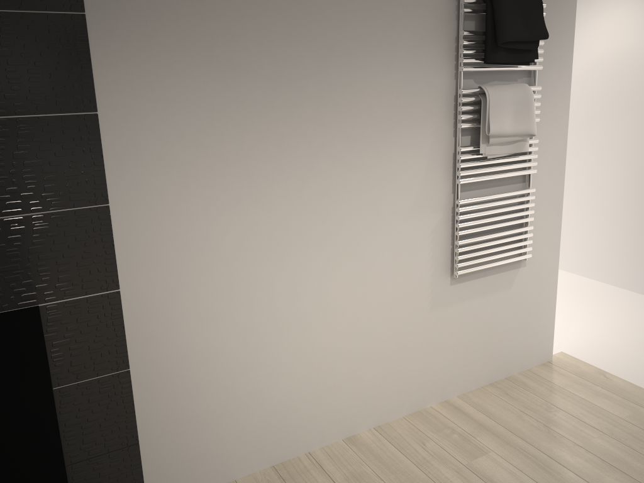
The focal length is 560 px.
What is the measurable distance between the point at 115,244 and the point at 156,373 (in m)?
0.48

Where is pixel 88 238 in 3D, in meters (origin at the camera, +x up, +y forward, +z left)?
(-0.05, 1.72, 0.72)

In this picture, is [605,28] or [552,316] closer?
[552,316]

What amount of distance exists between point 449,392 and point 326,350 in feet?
2.51

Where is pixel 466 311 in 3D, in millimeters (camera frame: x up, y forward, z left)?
(-412, 2594, -672)

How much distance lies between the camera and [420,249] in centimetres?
238

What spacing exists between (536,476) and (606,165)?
260 centimetres

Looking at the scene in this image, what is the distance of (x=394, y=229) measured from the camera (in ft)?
7.53

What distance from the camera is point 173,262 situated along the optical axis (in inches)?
73.4

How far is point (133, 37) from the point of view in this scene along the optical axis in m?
1.67

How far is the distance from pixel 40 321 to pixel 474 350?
1.91 meters

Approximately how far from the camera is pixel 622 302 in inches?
147

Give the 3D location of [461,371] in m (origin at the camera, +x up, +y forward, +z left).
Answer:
(-0.71, 2.66, -0.67)

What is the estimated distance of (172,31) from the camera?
5.66ft

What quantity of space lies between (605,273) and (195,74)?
137 inches

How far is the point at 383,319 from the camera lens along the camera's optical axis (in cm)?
236

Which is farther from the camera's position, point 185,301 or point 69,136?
point 185,301

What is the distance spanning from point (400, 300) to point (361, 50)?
104 cm

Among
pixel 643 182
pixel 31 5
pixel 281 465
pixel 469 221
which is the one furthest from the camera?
pixel 643 182

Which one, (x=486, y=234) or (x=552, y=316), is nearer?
(x=486, y=234)

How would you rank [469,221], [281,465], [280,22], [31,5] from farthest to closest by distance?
[469,221] → [281,465] → [280,22] → [31,5]

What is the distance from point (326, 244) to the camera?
2.15 meters

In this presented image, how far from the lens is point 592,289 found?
398 centimetres
